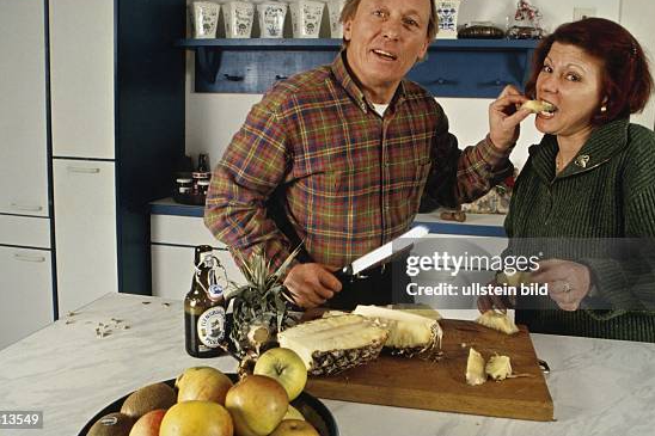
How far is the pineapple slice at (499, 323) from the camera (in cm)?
125.4
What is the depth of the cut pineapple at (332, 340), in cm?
104.5
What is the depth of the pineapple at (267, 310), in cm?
111.7
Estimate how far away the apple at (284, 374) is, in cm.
85.5
